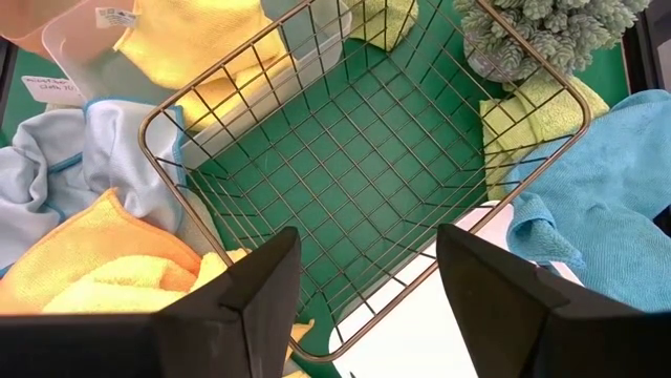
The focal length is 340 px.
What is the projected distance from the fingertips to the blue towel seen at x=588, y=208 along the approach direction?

20.5cm

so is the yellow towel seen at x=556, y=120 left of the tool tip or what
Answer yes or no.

no

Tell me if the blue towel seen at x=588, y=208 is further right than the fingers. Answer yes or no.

yes

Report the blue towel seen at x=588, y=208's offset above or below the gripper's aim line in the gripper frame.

7.7cm down

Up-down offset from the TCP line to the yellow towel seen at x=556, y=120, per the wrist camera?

0.1cm up

